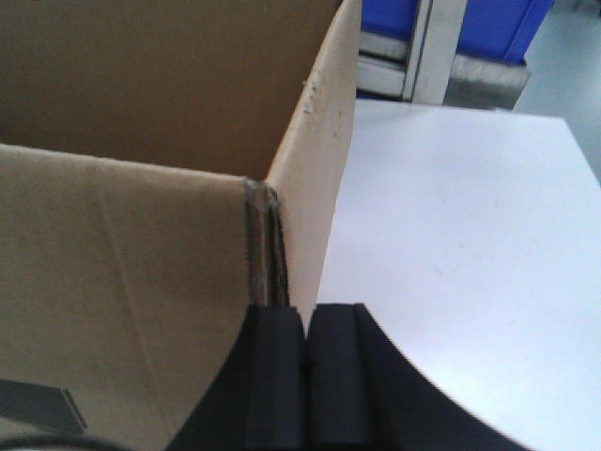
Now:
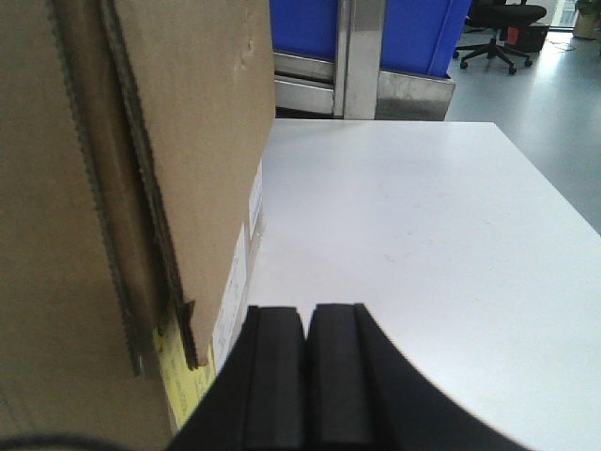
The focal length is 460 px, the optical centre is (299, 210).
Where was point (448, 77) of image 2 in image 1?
[524, 63]
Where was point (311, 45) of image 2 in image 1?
[387, 24]
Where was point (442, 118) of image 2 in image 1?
[513, 105]
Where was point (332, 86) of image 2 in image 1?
[404, 69]
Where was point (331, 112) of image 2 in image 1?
[400, 93]
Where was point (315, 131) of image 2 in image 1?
[383, 116]
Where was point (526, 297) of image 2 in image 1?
[559, 324]
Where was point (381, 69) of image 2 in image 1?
[457, 51]
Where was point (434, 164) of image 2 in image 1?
[495, 167]
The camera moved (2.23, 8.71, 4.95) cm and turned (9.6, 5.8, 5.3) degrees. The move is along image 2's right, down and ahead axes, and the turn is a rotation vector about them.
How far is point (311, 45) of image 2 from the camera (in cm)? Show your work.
Match in image 1: (387, 24)
Lens distortion: small
Without the rotation = (387, 24) rotated by (-9.6, -5.8, -5.3) degrees = (323, 106)
Shift in y = 106 - 45 = 61 px
Pixels from centre = 106 - 210 = -104 px
Depth = (focal length * move down - pixels from centre * move ahead) / shift = (460 * 8.71 - (-104) * 4.95) / 61 = (4006.6 - (-514.8)) / 61 = 4521.4 / 61 = 74.1 cm
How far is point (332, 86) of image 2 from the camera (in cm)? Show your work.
Match in image 1: (404, 69)
Lens distortion: small
Without the rotation = (404, 69) rotated by (-9.6, -5.8, -5.3) degrees = (344, 145)
Shift in y = 145 - 86 = 59 px
Pixels from centre = 145 - 210 = -65 px
Depth = (focal length * move down - pixels from centre * move ahead) / shift = (460 * 8.71 - (-65) * 4.95) / 59 = (4006.6 - (-321.75)) / 59 = 4328.35 / 59 = 73.4 cm
